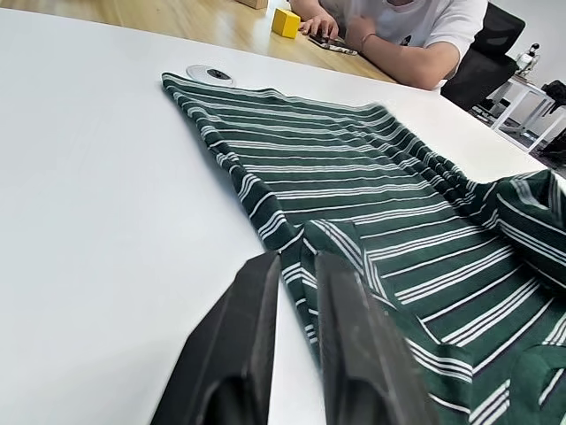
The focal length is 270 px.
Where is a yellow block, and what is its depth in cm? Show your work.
Position in the image: (285, 22)
Edge pixels: (272, 20), (299, 26)
Size in pixels = sqrt((299 - 272)^2 + (26 - 20)^2) = 28 px
Physical size ≈ 6.8 cm
Distance = focal length * physical size / size in pixels = 270 * 6.8 / 28 = 65.6 cm
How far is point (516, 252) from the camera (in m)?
0.27
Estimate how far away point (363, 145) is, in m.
0.35
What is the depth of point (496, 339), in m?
0.19
